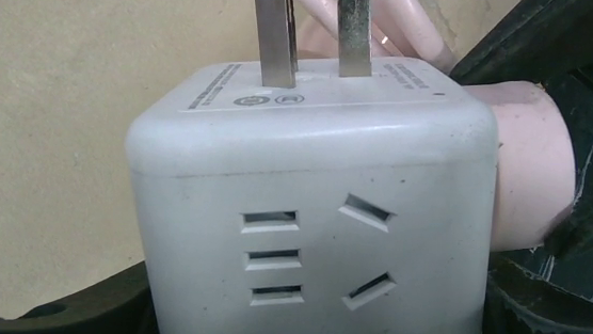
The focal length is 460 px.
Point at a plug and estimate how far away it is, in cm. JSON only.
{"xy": [313, 163], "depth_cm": 6.4}
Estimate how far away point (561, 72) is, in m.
0.119
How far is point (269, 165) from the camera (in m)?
0.064
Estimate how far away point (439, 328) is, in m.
0.074
